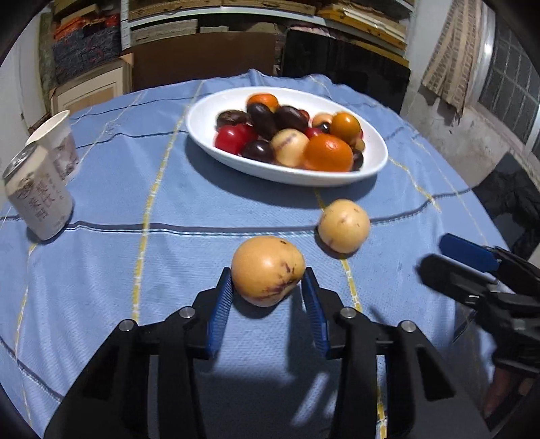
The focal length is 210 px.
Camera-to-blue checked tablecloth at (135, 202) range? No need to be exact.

About 167 mm from the camera.

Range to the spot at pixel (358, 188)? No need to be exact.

Roughly 213 mm from the viewpoint.

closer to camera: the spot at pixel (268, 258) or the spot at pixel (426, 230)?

Going with the spot at pixel (268, 258).

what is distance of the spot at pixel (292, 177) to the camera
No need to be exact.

About 163 mm.

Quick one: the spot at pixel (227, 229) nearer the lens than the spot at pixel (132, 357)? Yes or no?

No

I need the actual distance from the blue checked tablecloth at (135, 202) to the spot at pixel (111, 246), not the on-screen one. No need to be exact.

About 49 mm.

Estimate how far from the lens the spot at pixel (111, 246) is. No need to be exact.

Looks like 138 mm.

